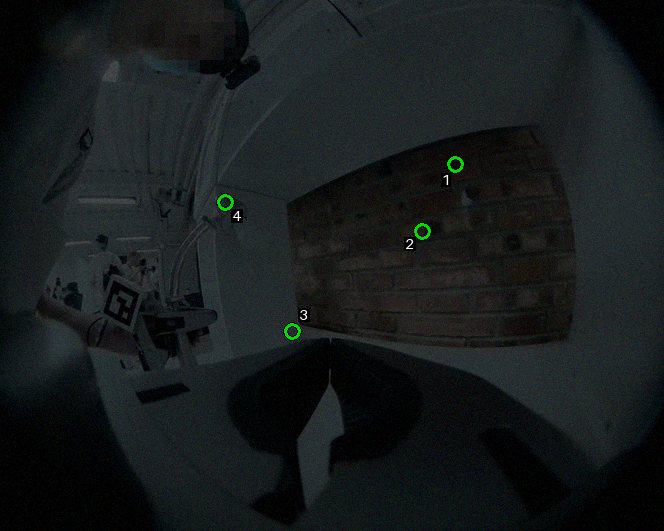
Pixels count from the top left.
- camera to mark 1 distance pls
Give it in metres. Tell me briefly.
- 0.267 metres or so.
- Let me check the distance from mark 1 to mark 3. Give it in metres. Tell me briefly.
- 0.625 metres or so.
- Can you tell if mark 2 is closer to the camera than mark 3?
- Yes.
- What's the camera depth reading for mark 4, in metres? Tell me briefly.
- Looks like 0.256 metres.
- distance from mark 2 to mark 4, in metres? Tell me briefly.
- My estimate is 0.420 metres.
